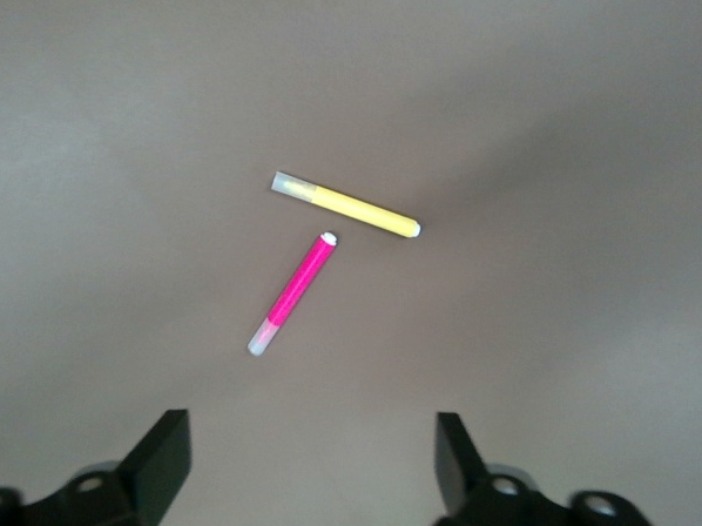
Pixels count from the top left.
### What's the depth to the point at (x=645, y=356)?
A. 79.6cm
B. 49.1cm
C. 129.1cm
B

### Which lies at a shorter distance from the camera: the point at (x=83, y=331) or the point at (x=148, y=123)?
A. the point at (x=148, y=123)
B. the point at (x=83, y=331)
A

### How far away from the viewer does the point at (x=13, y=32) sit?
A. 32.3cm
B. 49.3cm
A

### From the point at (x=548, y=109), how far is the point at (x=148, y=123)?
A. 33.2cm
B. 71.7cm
A

